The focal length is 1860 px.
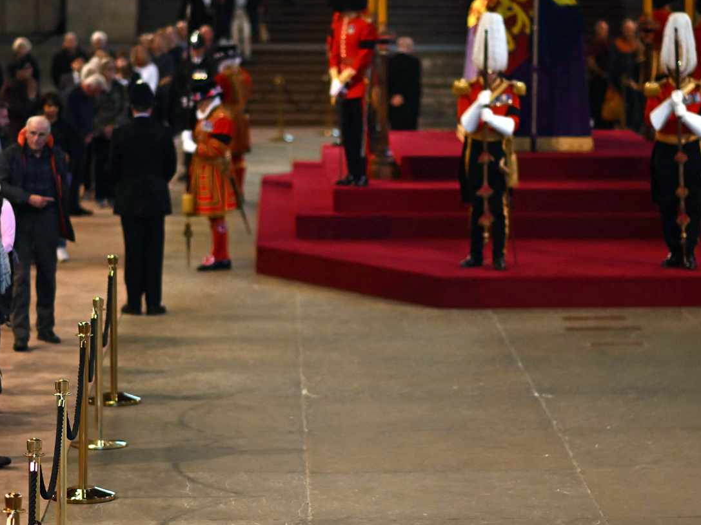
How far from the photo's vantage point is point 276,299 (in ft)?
50.8

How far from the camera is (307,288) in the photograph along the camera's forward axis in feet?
52.4

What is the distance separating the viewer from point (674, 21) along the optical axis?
15.3 m

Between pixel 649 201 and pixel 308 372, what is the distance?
544cm

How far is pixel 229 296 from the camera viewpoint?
15.6m

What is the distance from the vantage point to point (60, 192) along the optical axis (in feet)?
43.5

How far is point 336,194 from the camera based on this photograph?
56.4 ft

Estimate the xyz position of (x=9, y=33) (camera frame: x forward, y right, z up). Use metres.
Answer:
(34.64, -6.38, 4.29)

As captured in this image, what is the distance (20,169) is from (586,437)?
444cm

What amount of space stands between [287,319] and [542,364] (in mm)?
2427

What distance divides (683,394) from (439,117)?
675 inches

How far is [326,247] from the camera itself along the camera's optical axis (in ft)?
54.3

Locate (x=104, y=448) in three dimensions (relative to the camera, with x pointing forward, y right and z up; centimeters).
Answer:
(1080, -143, -108)

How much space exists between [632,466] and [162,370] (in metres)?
3.73

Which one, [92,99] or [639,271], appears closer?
[639,271]

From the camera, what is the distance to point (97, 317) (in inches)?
408

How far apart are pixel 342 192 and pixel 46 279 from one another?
14.9 ft

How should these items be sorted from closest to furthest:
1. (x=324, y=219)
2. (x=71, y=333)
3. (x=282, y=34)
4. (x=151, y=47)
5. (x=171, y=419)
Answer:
(x=171, y=419), (x=71, y=333), (x=324, y=219), (x=151, y=47), (x=282, y=34)

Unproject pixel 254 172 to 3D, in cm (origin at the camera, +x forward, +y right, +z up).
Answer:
(2374, -123, 114)

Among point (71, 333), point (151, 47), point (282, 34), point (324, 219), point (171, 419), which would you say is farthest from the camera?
point (282, 34)

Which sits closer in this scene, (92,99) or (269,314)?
(269,314)

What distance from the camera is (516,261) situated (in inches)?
618

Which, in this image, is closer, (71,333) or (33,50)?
(71,333)
